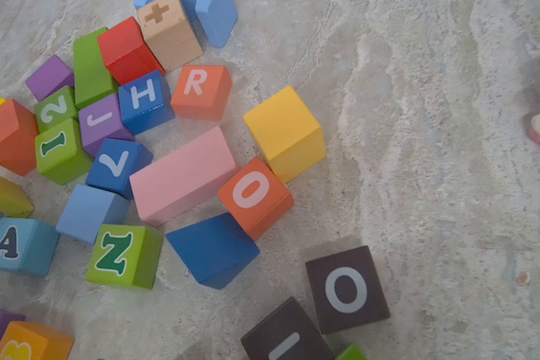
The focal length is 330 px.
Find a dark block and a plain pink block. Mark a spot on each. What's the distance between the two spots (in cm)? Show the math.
Dark block: pixel (288, 350), depth ~ 14.5 cm
Plain pink block: pixel (172, 185), depth ~ 18.8 cm
Difference across the image ~ 9.2 cm
Depth difference = 18.8 - 14.5 = 4.3 cm
Total distance = sqrt(difference across the image**2 + depth difference**2) = sqrt(9.2**2 + 4.3**2) = 10.2 cm
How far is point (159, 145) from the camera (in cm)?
22.0
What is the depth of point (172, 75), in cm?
24.0
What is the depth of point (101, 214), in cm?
19.2
